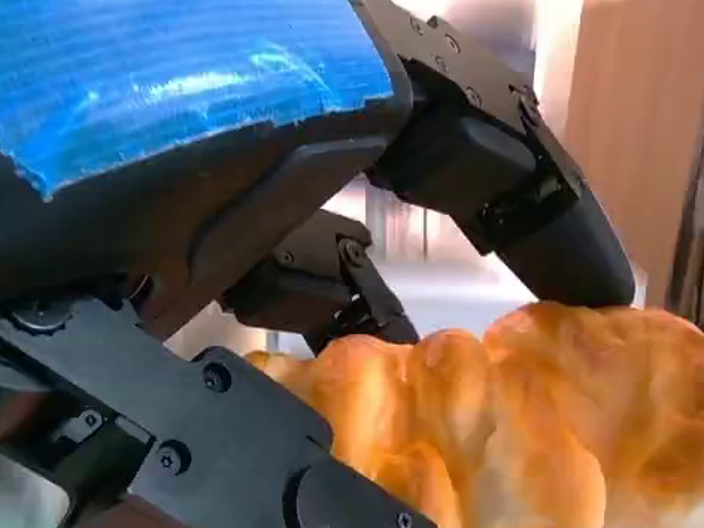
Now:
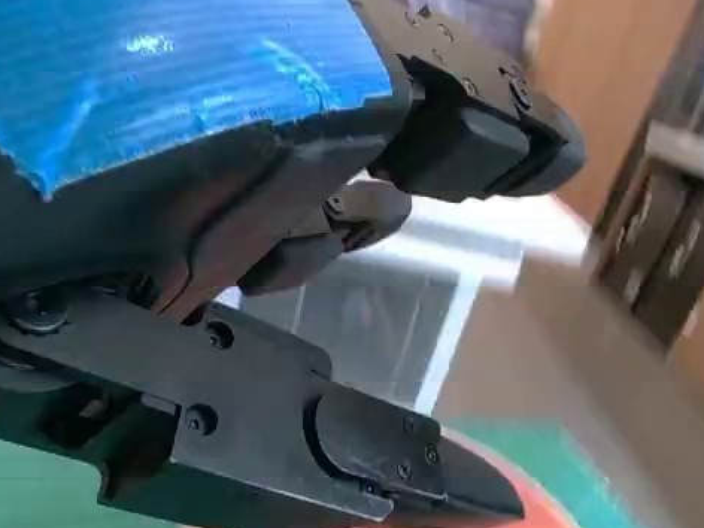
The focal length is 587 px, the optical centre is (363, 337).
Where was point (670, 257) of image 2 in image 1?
out of view
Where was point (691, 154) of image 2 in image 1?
out of view
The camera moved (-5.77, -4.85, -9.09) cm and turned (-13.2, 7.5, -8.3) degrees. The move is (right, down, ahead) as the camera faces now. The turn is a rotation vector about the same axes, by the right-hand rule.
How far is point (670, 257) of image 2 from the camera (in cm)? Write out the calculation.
Match in image 1: out of view, so can't triangulate
Estimated depth ~ 264.2 cm
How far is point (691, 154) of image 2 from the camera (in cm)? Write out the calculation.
Match in image 1: out of view, so can't triangulate
Estimated depth ~ 259.2 cm
